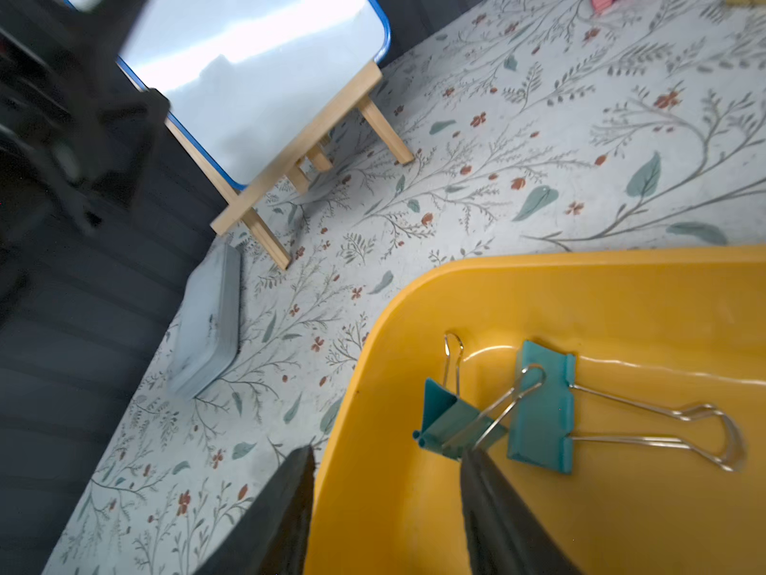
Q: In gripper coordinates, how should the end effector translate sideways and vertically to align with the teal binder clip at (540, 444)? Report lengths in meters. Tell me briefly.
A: It's 0.067 meters to the right and 0.039 meters down.
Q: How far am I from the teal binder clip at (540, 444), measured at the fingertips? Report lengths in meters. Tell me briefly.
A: About 0.086 meters.
